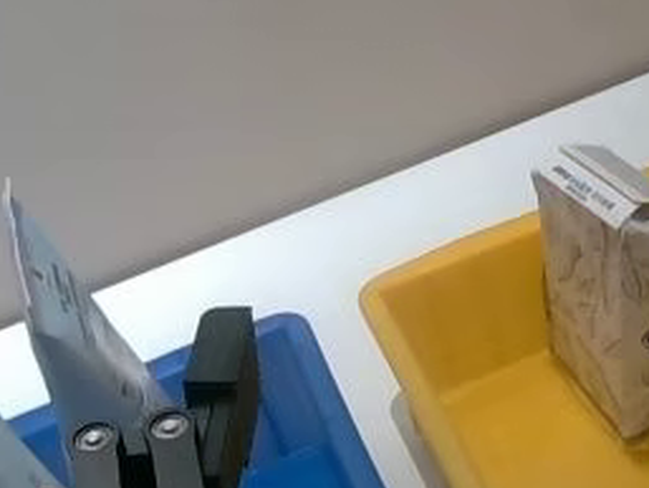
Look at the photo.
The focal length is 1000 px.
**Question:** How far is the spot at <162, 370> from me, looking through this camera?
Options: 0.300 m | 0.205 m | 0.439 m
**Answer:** 0.439 m

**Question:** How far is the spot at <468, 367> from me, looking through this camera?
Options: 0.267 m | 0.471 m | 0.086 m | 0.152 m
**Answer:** 0.471 m

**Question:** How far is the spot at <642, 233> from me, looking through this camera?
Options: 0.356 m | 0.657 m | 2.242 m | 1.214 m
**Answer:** 0.356 m

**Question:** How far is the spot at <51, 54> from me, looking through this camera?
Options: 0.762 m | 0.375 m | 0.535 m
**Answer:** 0.535 m

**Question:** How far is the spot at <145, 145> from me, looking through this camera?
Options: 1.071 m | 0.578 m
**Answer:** 0.578 m

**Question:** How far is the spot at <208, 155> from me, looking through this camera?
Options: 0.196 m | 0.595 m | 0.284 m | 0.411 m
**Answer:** 0.595 m

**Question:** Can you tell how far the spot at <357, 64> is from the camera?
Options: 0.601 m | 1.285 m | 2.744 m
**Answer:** 0.601 m

